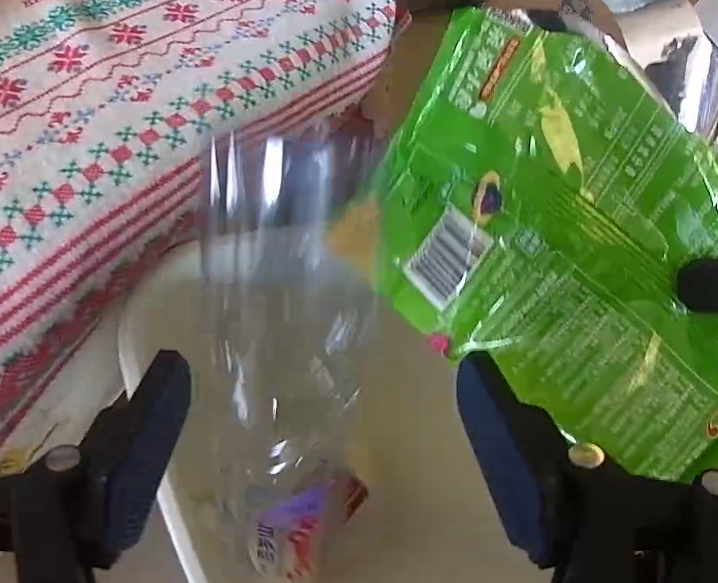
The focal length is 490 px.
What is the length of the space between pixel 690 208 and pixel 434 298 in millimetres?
107

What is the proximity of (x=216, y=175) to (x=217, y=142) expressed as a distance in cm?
1.2

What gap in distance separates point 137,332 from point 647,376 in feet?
0.637

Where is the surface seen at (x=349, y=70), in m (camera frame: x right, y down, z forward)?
(-0.004, -0.106, 0.218)

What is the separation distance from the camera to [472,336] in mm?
192

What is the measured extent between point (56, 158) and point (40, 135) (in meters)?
0.013

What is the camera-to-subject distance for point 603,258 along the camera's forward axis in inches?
6.29

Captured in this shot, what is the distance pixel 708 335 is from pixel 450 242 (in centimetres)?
11.0

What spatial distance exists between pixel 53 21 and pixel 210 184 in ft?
0.365

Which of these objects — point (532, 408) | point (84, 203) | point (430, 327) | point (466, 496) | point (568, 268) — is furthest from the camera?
point (466, 496)

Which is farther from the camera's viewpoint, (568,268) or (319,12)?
(319,12)

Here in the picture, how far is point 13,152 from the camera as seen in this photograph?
133mm

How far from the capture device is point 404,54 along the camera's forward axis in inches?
30.03

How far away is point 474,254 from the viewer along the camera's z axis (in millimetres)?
184

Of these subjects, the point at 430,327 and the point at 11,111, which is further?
the point at 430,327

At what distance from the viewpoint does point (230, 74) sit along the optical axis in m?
0.180

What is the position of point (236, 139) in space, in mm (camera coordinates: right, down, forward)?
(-45, -56, 171)

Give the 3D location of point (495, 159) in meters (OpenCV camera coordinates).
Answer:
(0.052, -0.049, 0.174)

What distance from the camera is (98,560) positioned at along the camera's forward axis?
5.9 cm

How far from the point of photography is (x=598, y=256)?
6.31 inches

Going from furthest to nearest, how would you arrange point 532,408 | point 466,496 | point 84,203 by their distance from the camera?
point 466,496 > point 84,203 > point 532,408

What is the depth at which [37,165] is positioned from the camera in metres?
0.135

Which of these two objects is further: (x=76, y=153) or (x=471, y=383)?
(x=76, y=153)
